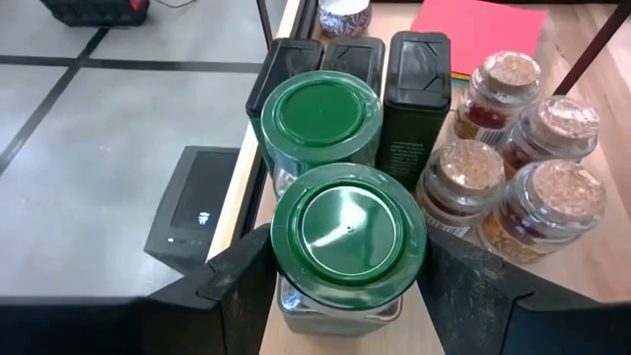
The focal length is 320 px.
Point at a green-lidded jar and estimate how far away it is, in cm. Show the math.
Position in the image: (320, 117)
Endpoints: (265, 142), (381, 105)
Apparent size = sqrt((381 - 265)^2 + (142 - 105)^2) = 122 px
Physical size: about 4.8 cm
Distance = focal length * physical size / apparent size = 320 * 4.8 / 122 = 12.6 cm
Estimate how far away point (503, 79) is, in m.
0.182
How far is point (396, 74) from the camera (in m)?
0.160
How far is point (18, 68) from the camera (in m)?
1.762
